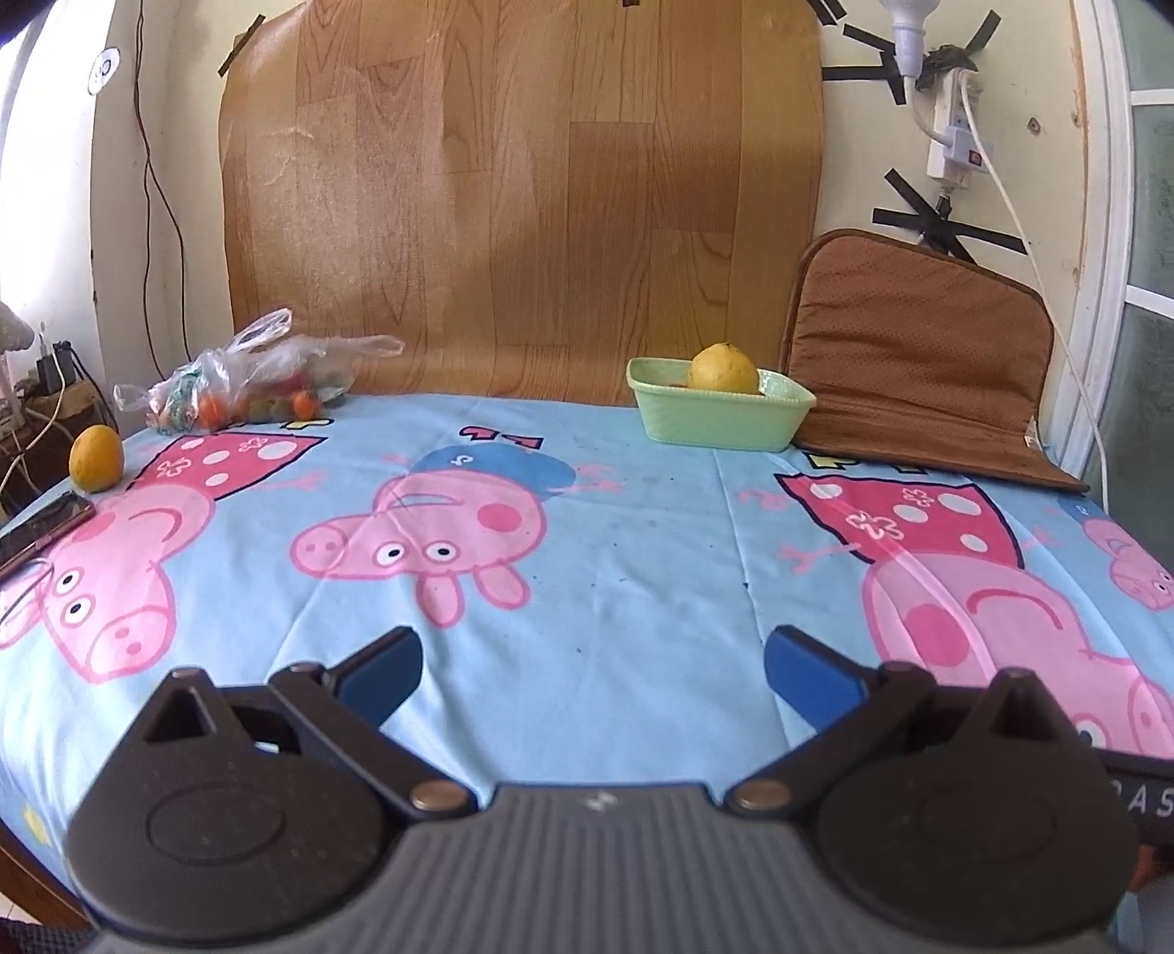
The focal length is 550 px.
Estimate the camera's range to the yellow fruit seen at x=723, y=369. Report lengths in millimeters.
461 mm.
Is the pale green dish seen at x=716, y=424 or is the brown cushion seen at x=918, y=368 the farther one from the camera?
The brown cushion.
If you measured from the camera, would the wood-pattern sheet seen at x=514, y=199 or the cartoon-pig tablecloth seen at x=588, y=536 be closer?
The cartoon-pig tablecloth.
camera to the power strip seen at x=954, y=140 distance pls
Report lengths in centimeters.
37.8 cm.
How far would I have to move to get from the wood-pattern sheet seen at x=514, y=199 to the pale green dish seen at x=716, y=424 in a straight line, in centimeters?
33.2 cm.
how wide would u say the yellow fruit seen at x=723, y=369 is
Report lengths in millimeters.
60 mm.
